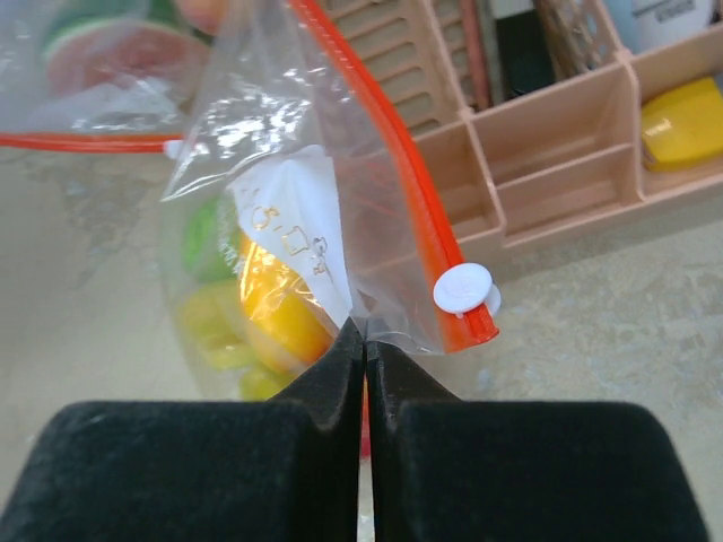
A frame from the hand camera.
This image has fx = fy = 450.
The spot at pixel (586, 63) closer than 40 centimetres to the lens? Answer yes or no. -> Yes.
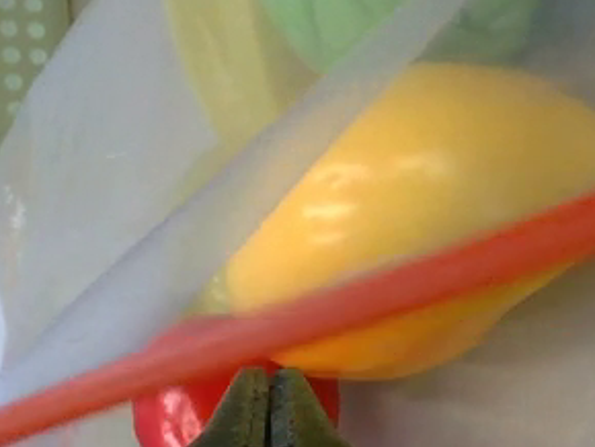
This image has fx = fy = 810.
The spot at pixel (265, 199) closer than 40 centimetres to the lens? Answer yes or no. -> Yes.
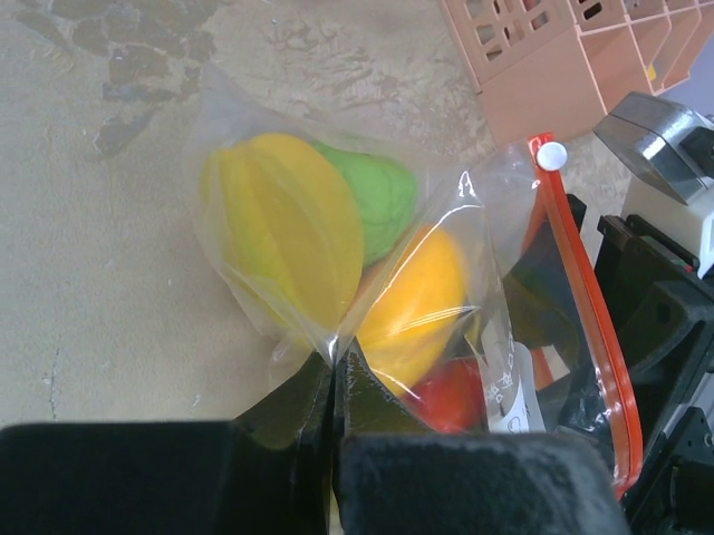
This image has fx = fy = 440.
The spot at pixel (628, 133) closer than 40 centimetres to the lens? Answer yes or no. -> Yes.
